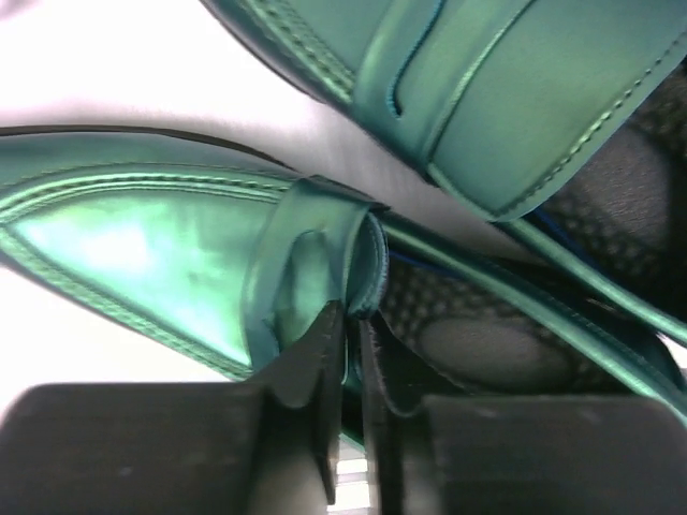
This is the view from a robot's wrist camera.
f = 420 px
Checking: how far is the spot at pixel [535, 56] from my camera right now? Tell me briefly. Roughly 94 millimetres.
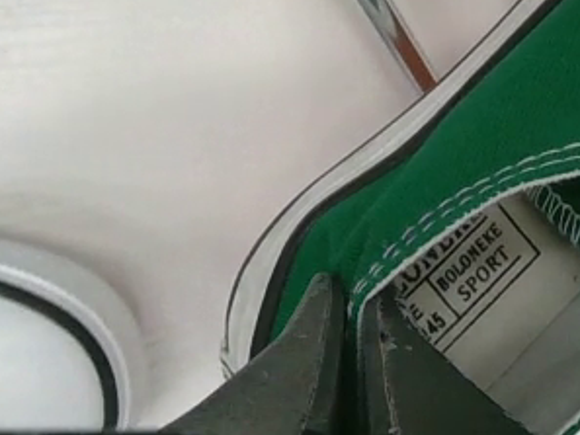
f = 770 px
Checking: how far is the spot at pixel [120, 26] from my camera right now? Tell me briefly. Roughly 226 millimetres.
